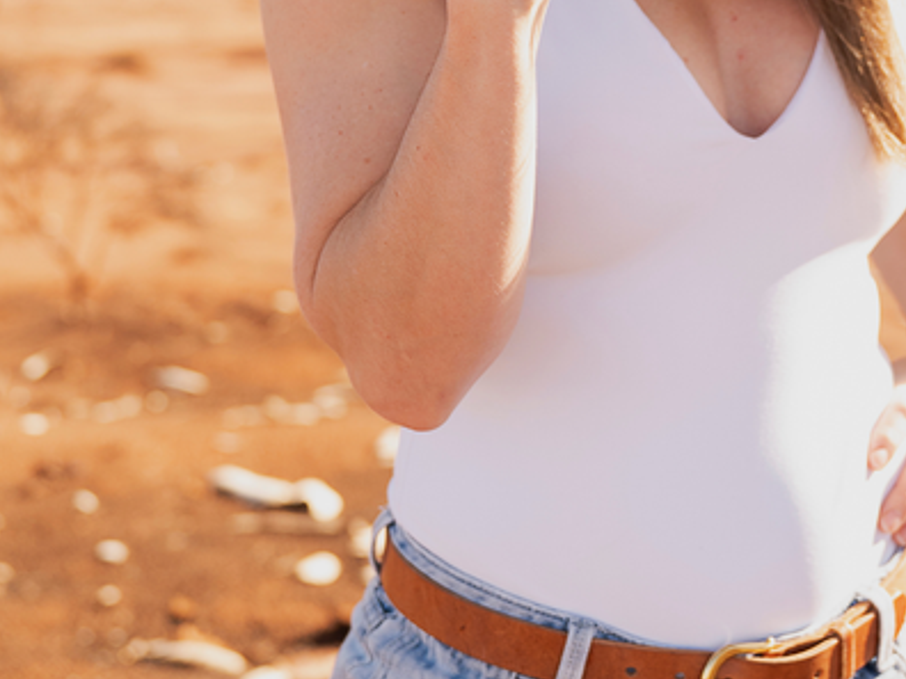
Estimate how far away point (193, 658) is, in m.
3.293
